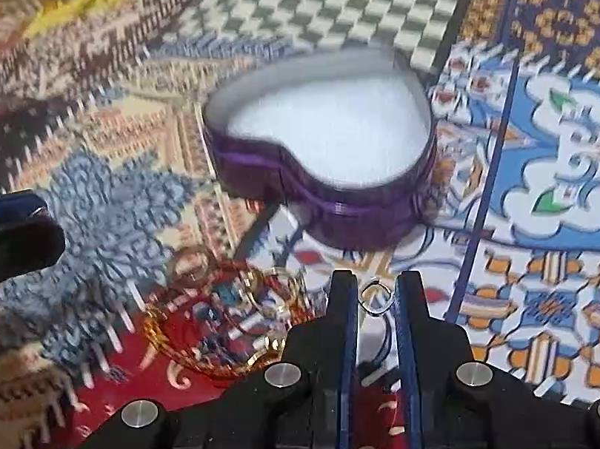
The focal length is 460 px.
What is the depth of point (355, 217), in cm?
16.4
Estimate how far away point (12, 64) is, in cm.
35.2
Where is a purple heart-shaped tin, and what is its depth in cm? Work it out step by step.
Pixel: (330, 134)
Opposite edges: (217, 177), (434, 132)
Size in pixels = sqrt((434 - 217)^2 + (177 - 132)^2) = 222 px
True size ≈ 9.5 cm
Distance = focal length * true size / size in pixels = 460 * 9.5 / 222 = 19.7 cm
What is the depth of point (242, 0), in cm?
31.0
